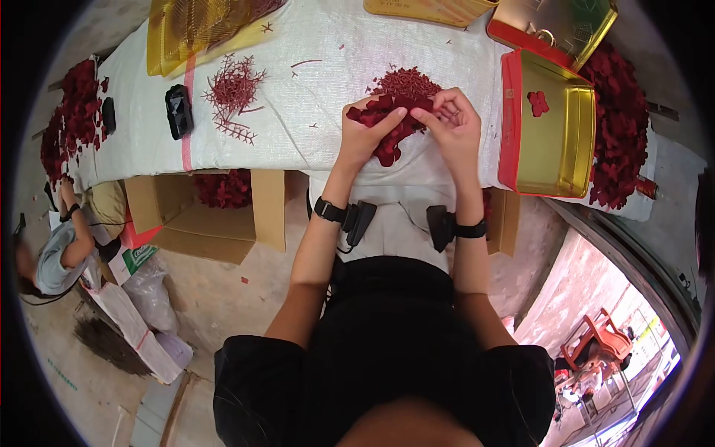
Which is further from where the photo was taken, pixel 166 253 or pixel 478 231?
pixel 166 253

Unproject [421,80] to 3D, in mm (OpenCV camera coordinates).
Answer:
(88, -225, 293)

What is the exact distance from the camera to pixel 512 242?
726mm

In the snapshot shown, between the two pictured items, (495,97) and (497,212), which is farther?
(497,212)

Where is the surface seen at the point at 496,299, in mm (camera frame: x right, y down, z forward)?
(935, 514, 1375)

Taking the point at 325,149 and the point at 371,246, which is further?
the point at 371,246

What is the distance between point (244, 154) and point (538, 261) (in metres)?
1.654

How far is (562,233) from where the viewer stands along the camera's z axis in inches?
42.56

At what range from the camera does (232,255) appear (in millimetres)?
615

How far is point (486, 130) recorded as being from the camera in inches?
13.07

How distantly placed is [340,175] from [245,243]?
511 millimetres

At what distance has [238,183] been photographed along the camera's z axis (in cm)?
82.1

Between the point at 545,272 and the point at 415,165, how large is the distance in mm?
1532

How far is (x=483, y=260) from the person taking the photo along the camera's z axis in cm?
33.8

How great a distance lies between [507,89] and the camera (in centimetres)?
28.7

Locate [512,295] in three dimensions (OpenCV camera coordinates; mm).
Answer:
(1073, 498, 1360)

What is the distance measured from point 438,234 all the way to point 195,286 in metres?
1.618

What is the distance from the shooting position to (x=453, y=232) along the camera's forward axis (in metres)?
0.328

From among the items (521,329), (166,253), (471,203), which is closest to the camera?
(471,203)

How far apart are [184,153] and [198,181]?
736 millimetres

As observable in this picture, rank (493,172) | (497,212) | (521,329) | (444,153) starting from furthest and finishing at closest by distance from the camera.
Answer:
(521,329) → (497,212) → (493,172) → (444,153)

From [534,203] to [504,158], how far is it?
0.968 metres

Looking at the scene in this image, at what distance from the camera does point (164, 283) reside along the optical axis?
1.242 metres
